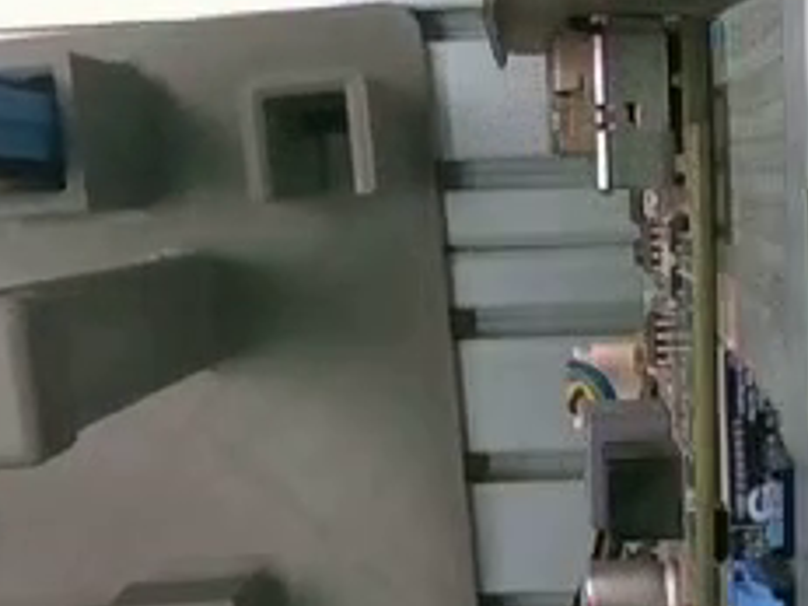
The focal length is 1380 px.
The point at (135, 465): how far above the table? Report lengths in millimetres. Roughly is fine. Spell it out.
zero millimetres
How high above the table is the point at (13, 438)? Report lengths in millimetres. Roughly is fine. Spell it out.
one hundred forty-four millimetres
